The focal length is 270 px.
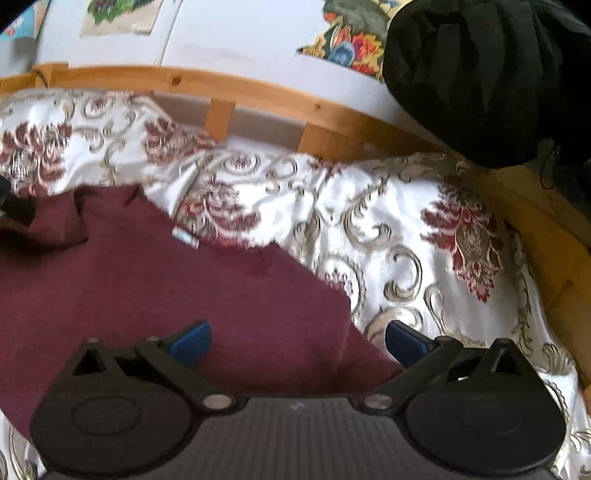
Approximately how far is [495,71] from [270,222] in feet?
1.025

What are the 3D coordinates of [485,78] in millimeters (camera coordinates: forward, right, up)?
(192, 196, 189)

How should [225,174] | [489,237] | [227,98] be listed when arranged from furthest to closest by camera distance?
1. [227,98]
2. [225,174]
3. [489,237]

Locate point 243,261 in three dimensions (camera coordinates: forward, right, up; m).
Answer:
(0.273, -0.055, -0.003)

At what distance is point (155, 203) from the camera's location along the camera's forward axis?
0.294 meters

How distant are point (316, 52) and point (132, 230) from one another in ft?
1.568

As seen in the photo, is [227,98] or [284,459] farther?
[227,98]

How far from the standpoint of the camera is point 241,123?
1.567 feet

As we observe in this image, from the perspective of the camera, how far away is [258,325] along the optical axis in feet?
0.720

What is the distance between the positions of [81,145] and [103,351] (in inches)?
18.22

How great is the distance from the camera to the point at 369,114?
1.488 feet

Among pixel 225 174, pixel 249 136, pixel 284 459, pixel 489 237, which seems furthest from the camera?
pixel 249 136

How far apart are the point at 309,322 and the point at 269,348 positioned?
0.044m

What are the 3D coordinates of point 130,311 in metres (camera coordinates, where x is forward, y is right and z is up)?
(0.193, -0.138, -0.044)

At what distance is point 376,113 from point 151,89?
46.4 cm

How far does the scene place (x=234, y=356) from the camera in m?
0.192

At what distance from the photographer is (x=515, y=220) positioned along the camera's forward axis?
35.1cm

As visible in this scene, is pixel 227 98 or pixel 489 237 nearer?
pixel 489 237

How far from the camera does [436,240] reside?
0.297 meters

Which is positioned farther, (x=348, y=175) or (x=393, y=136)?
(x=393, y=136)

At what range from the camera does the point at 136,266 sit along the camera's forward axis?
0.758ft

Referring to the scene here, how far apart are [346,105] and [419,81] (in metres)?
0.226

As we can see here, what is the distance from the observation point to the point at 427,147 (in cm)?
47.6
